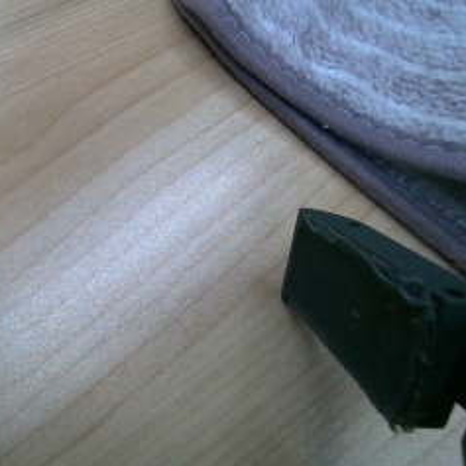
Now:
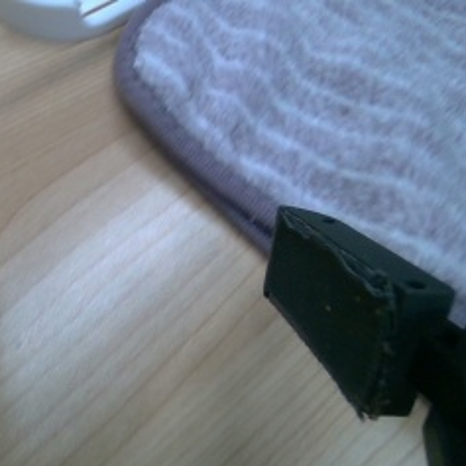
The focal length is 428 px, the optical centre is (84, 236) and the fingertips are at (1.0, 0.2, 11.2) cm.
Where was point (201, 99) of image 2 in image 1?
[268, 3]
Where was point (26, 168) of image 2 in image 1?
[72, 71]
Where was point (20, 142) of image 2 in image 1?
[66, 46]
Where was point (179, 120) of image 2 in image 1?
[244, 21]
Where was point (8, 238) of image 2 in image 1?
[52, 140]
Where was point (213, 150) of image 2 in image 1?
[281, 53]
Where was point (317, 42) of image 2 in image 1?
out of view
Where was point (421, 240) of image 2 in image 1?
out of view
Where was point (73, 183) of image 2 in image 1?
[124, 88]
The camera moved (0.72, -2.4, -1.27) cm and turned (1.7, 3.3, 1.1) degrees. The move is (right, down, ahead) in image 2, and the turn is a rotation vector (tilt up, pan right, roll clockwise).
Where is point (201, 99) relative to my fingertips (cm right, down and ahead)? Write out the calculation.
Same point in image 1: (268, 3)
Lens distortion: small
Without the rotation = (268, 3) rotated by (-1.7, -3.3, -1.1) degrees = (233, 21)
Parallax in y = 21 - 99 = -78 px
Pixels from centre = 21 - 236 = -215 px
Depth = (focal length * move down - pixels from centre * move ahead) / parallax = (428 * (-2.4) - (-215) * (-1.27)) / (-78) = (-1027.2 - 273.05) / (-78) = -1300.25 / (-78) = 16.7 cm
Right of the camera = (x - centre x) * depth / focal length = (201 - 84) * 16.7 / 428 = 4.6 cm
Down from the camera = (y - centre y) * depth / focal length = (99 - 236) * 16.7 / 428 = -5.3 cm
From the fingertips = (right, down, depth) - fingertips = (4.6, -5.3, 16.7) - (1.0, 0.2, 11.2) = (3.6, -5.5, 5.5) cm
Between the fingers? no
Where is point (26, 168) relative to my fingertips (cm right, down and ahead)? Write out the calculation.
Same point in image 1: (72, 71)
Lens distortion: small
Without the rotation = (72, 71) rotated by (-1.7, -3.3, -1.1) degrees = (45, 85)
Parallax in y = 85 - 168 = -83 px
Pixels from centre = 85 - 236 = -151 px
Depth = (focal length * move down - pixels from centre * move ahead) / parallax = (428 * (-2.4) - (-151) * (-1.27)) / (-83) = (-1027.2 - 191.77) / (-83) = -1218.97 / (-83) = 14.7 cm
Right of the camera = (x - centre x) * depth / focal length = (26 - 84) * 14.7 / 428 = -2.0 cm
Down from the camera = (y - centre y) * depth / focal length = (168 - 236) * 14.7 / 428 = -2.3 cm
From the fingertips = (right, down, depth) - fingertips = (-2.0, -2.3, 14.7) - (1.0, 0.2, 11.2) = (-3.0, -2.5, 3.5) cm
Between the fingers? no
